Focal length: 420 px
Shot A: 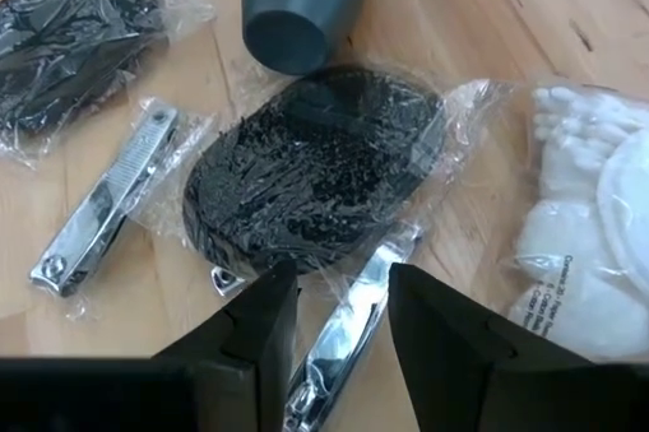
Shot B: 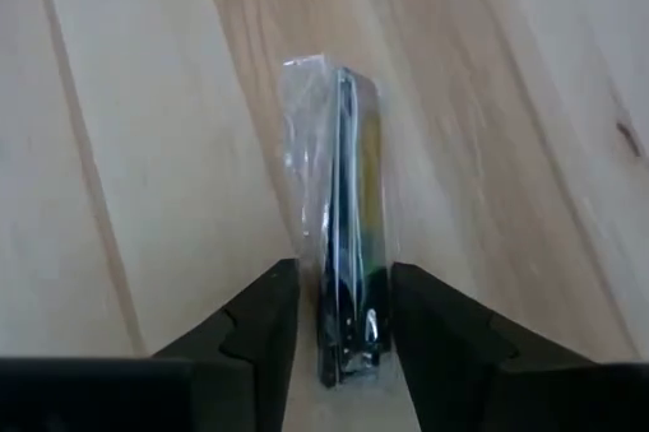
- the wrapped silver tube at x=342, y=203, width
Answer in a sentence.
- The real width of the wrapped silver tube at x=342, y=203 is roughly 0.8 inches.
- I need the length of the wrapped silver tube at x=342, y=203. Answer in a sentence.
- From one end to the other, the wrapped silver tube at x=342, y=203 is roughly 2.9 inches.
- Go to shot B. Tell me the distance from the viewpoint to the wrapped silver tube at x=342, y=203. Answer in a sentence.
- The estimated depth of the wrapped silver tube at x=342, y=203 from the camera is 3.7 inches.
